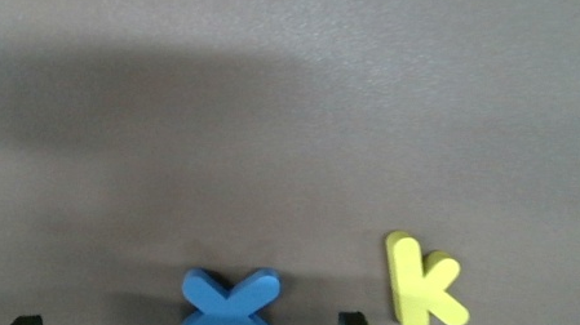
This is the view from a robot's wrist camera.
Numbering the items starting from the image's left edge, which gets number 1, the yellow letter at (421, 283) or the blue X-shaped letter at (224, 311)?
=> the blue X-shaped letter
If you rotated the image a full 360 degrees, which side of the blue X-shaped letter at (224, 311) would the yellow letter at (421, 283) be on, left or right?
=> right
